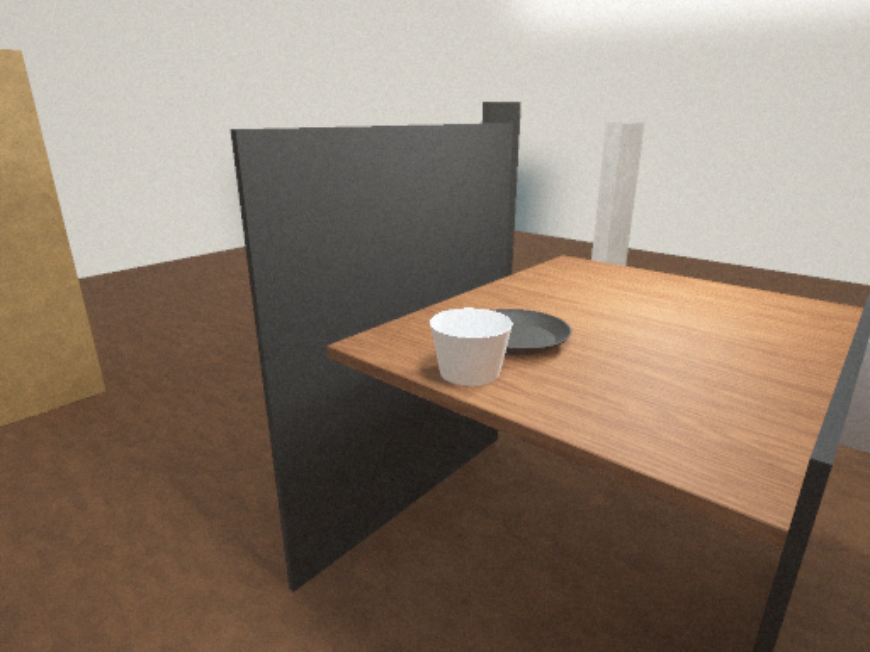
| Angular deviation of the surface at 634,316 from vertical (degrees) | 90° |
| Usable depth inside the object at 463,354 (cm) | 9.7 cm |
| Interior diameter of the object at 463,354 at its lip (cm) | 14.3 cm |
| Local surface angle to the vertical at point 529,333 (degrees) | 89° |
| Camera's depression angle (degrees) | 21° |
